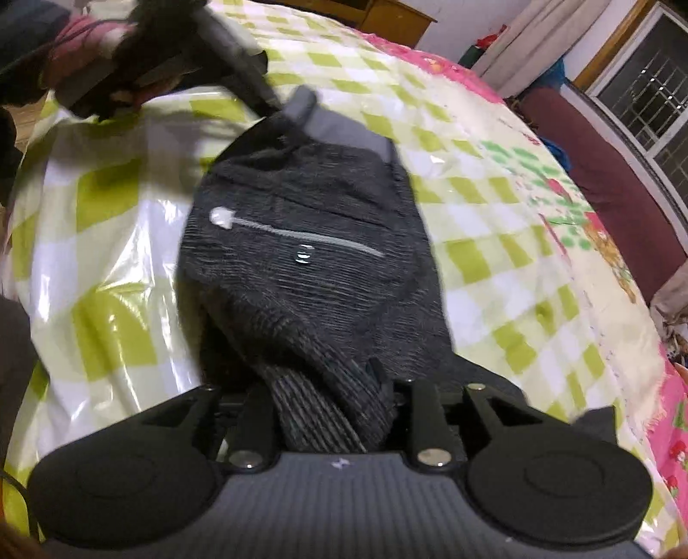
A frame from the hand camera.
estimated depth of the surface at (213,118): 26.5 cm
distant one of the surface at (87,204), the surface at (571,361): the surface at (571,361)
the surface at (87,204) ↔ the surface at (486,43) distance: 271.8 cm
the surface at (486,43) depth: 170.4 cm
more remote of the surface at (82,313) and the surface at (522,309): the surface at (522,309)
